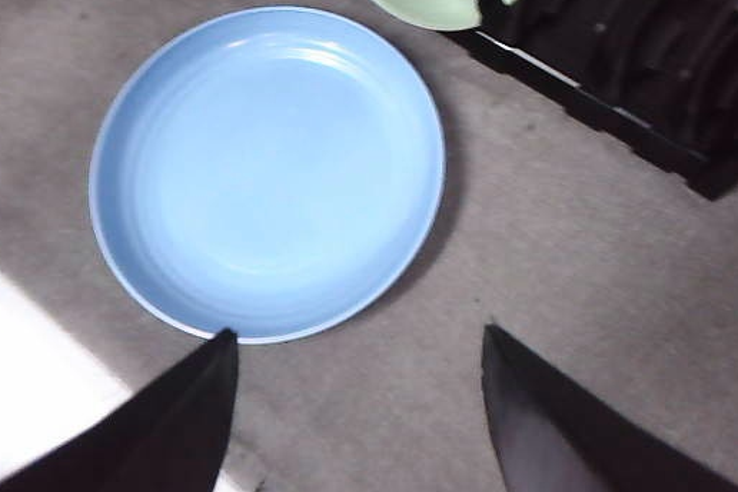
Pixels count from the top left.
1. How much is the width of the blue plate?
19.9 cm
